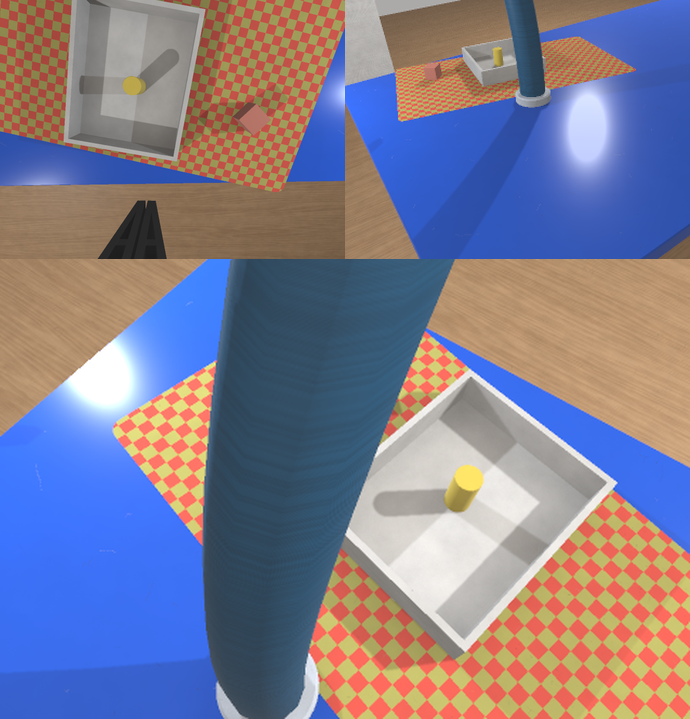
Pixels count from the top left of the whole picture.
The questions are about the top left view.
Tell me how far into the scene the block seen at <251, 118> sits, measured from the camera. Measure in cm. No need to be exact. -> 32
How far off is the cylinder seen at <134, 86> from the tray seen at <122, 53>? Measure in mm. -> 83
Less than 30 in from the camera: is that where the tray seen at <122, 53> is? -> Yes.
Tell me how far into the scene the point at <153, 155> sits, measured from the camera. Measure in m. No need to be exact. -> 0.33
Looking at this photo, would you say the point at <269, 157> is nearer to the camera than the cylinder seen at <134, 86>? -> No.
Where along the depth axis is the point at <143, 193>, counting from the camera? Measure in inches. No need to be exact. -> 46
